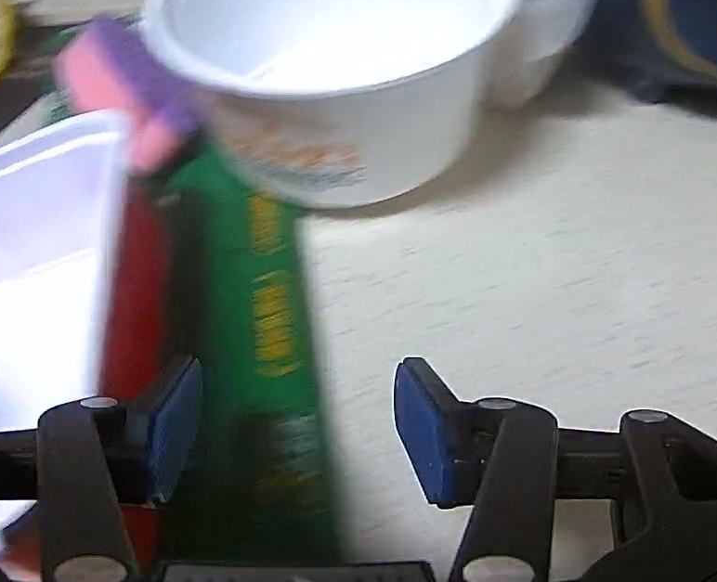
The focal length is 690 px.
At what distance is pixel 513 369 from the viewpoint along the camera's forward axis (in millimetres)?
228

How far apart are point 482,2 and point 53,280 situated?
208 millimetres

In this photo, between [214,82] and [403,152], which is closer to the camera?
[214,82]

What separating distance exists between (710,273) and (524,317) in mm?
80

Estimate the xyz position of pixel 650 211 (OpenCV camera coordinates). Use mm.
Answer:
(126, -31, 279)

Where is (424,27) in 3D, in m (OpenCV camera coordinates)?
(0.032, -0.120, 0.304)

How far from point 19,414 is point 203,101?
0.429 feet

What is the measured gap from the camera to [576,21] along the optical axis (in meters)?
0.270

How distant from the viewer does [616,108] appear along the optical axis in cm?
33.9

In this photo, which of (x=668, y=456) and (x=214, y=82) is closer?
(x=668, y=456)

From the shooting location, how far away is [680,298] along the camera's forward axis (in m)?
0.241

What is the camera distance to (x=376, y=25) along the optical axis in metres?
0.316

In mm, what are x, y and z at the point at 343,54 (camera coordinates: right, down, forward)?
(-7, -116, 328)

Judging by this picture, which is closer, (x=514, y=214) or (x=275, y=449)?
(x=275, y=449)

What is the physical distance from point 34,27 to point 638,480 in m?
0.653

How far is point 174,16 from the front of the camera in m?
0.263

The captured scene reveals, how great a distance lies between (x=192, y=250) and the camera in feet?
0.872

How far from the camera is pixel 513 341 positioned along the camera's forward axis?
238mm

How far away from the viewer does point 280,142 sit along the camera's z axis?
24.5cm

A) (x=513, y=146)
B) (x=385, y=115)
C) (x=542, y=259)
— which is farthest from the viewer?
(x=513, y=146)

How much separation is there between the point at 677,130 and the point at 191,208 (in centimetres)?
23.9

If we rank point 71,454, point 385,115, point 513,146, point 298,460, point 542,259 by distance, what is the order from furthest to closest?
point 513,146
point 542,259
point 385,115
point 298,460
point 71,454

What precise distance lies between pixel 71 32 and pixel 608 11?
0.461 metres
